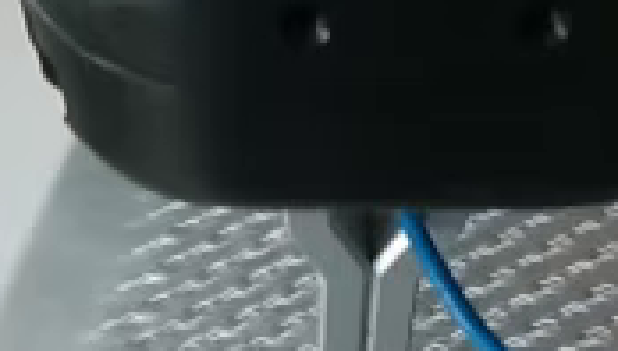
the spot at pixel x=136, y=285 depth estimate (centimetres) = 46.8
real distance the spot at pixel x=133, y=218 to the spot at pixel x=136, y=285 (centimetres) = 3.7
range to the spot at pixel x=140, y=242 (centimetres) = 48.1
3D dist the spot at pixel x=126, y=274 to the spot at pixel x=12, y=26 (centimetres) = 21.3
distance camera to the spot at pixel x=495, y=228 (centimetres) = 45.7
the spot at pixel x=12, y=26 camera distance (centimetres) = 61.9
